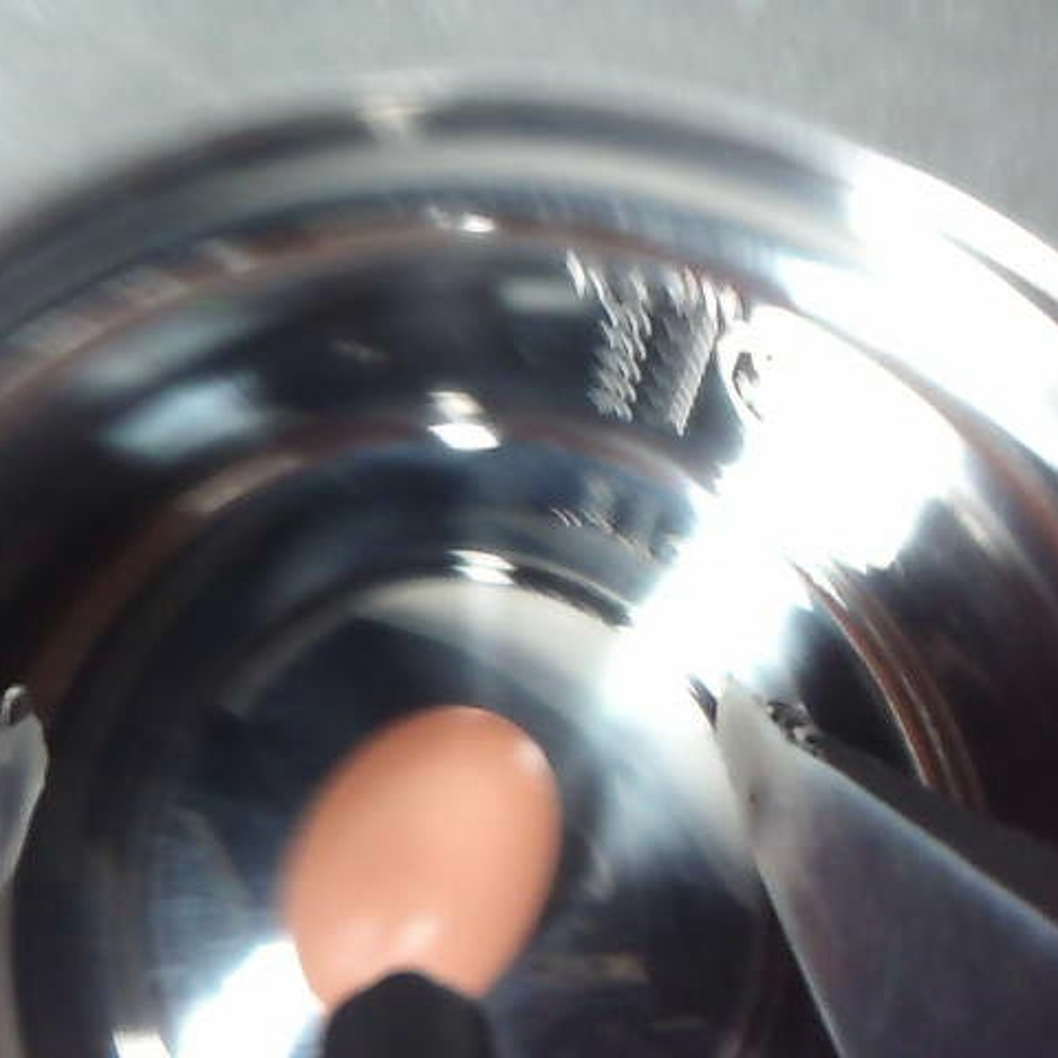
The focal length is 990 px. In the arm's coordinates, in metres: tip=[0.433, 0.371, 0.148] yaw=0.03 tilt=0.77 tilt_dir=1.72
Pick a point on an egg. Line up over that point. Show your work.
Egg: pixel (424, 849)
Where the gripper would land: (412, 760)
Error right in the picture ≈ 0.002 m
Error up in the picture ≈ -0.015 m
Picture right, in the arm's axes = (cos(yaw), sin(yaw)) = (cos(0.03), sin(0.03)) = (1.000, 0.030)
Picture up, in the arm's axes = (-sin(yaw), cos(yaw)) = (-0.030, 1.000)
Move = error right × picture right + error up × picture up = 0.002 × (1.000, 0.030) + (-0.015) × (-0.030, 1.000) = (0.002, -0.015) m
New position = tip + move = (0.433, 0.371) + (0.002, -0.015) = (0.435, 0.356) m
Distance to move = √(0.002² + (-0.015)²) = 0.015 m
Lined up before moving (within 0.02 m)? 0.015 < 0.02, so yes
